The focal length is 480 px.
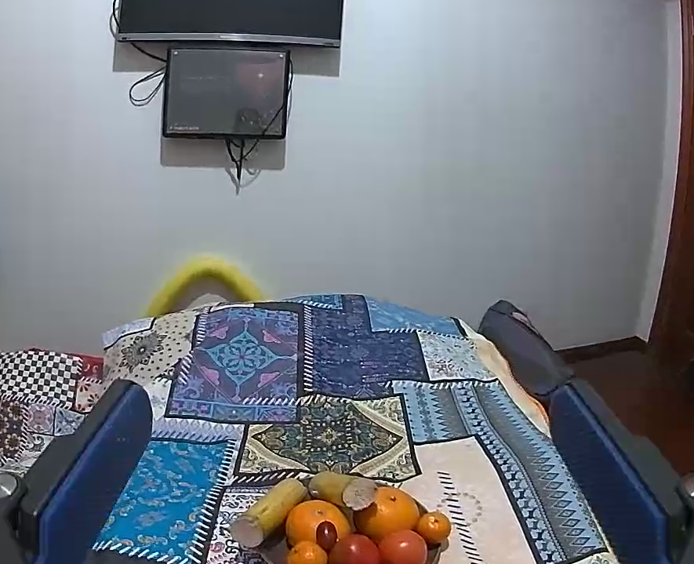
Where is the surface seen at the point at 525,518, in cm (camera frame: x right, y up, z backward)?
(19.8, -27.0, -47.2)

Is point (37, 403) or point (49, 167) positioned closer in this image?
point (37, 403)

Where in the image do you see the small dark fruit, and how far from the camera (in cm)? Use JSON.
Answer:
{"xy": [326, 534], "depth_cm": 39.8}

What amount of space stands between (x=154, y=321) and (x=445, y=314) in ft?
4.11

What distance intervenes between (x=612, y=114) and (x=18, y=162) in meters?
2.39

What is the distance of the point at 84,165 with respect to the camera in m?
1.40

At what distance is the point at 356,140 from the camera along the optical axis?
5.256 ft

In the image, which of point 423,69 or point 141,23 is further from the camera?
point 423,69

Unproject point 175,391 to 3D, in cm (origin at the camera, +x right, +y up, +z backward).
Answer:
(-26.6, -17.4, -70.5)

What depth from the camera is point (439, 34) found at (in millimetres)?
1553

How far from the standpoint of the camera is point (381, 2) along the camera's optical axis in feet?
4.82

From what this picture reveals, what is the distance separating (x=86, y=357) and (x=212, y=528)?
69.9cm

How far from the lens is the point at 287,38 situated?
4.530 ft

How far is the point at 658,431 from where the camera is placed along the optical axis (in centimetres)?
161.1

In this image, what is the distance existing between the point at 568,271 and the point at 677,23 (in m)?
1.44

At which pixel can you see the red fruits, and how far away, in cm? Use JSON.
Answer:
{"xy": [354, 560], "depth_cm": 38.3}

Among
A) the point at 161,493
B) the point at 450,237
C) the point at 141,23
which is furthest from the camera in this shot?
the point at 450,237

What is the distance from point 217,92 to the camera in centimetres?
137.4

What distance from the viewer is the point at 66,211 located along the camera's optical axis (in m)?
1.42
